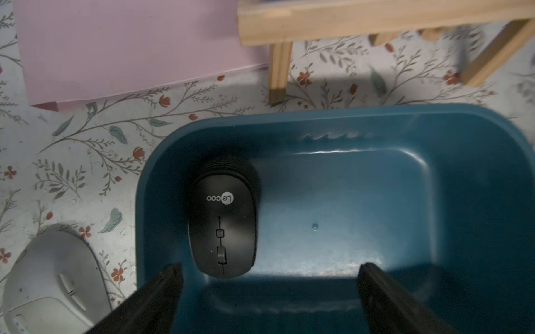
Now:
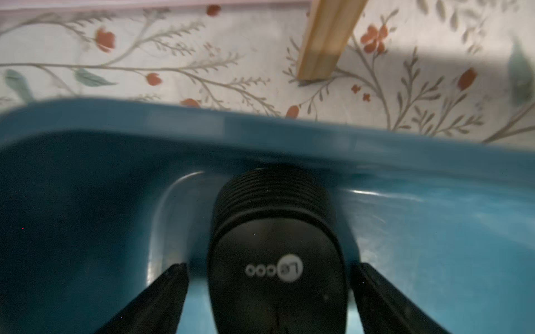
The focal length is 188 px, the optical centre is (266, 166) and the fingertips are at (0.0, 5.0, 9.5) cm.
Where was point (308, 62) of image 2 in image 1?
[272, 94]
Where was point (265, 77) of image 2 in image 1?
[252, 106]
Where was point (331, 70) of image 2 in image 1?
[284, 96]
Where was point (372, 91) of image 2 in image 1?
[308, 103]
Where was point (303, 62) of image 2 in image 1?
[269, 95]
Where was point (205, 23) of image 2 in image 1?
[217, 85]
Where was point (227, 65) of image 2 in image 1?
[231, 103]
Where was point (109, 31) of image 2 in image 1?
[166, 97]
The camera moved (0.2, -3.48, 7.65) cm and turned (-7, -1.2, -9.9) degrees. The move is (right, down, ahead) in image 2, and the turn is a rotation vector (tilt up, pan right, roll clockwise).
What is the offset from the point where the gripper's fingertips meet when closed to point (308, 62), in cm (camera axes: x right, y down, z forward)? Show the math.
Same point in image 1: (272, 94)
Lens distortion: small, but non-square pixels can throw off triangulation
Estimated depth ≈ 8.0 cm
Right of the camera ≈ 1.8 cm
Down from the camera ≈ -4.1 cm
From the fingertips = (right, down, depth) - fingertips = (1.8, -4.1, 8.0) - (0.0, 5.0, 9.5) = (1.8, -9.1, -1.5) cm
Between the fingers? no
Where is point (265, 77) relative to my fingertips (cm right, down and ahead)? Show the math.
Same point in image 1: (252, 106)
Lens distortion: small
With the camera's turn undone = (252, 106) rotated by (7, 1.2, 9.9) degrees = (268, 78)
Shift in x = 268 - 265 = 3 px, too small to triangulate
Estimated depth ≈ 9.4 cm
Right of the camera ≈ -0.1 cm
Down from the camera ≈ -4.2 cm
From the fingertips = (right, down, depth) - fingertips = (-0.1, -4.2, 9.4) - (0.0, 5.0, 9.5) = (-0.1, -9.2, -0.1) cm
Between the fingers? no
